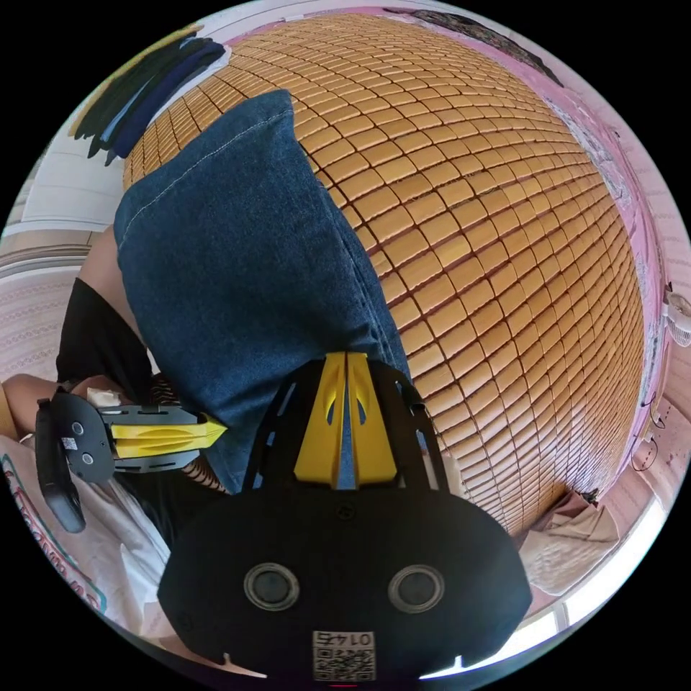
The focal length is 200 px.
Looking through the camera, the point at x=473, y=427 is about 7.1 in away.
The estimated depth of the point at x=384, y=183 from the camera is 5.4 in.
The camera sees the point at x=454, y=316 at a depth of 6.3 in.
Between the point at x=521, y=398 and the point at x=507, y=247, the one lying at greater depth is the point at x=521, y=398.
